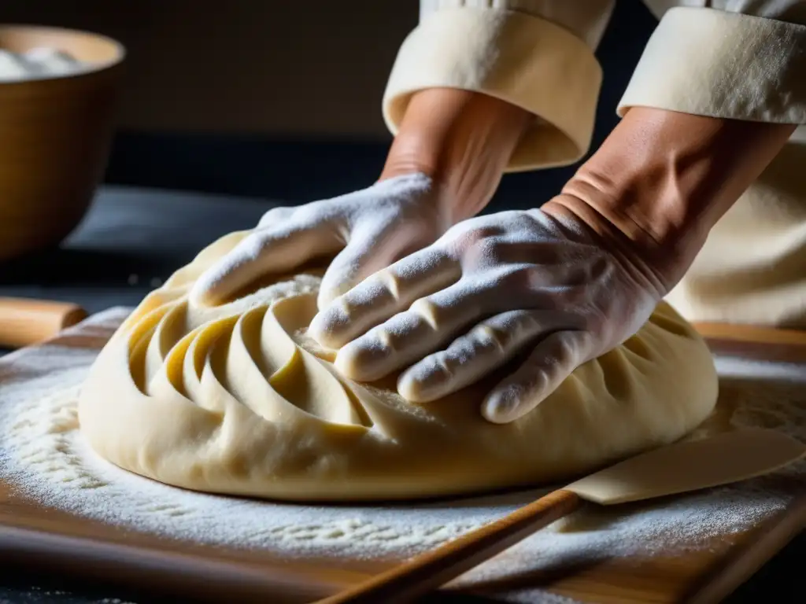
Need to know how long the ball of dough seen at (355, 431) is before moving on. No need to be exact. -> Approximately 0.30 metres.
How wide does the hand have to open to take the cuff of sleeve seen at (505, 75)? No need to be exact. -> Close to 0.12 metres.
How do the cuff of sleeve seen at (505, 75) and the ball of dough seen at (355, 431) compare, which is closer to the camera? -> That's the ball of dough.
